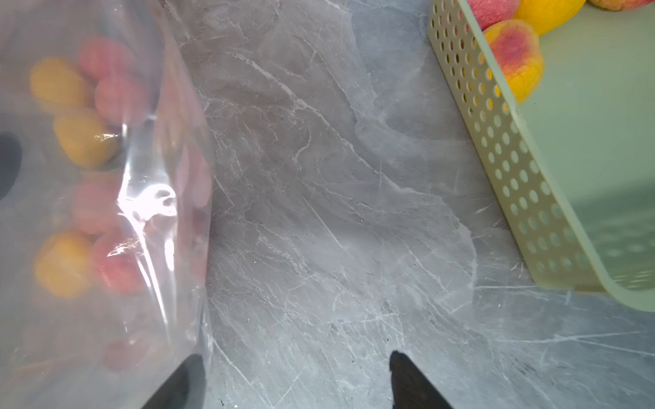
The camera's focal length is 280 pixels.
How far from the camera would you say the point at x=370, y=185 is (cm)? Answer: 28.7 cm.
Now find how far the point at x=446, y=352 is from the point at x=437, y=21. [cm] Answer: 28.8 cm.
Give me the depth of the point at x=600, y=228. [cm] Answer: 25.1 cm.
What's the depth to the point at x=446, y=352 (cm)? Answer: 23.8 cm.
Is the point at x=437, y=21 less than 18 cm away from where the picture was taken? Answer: No.
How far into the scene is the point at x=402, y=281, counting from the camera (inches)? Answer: 10.1 in.
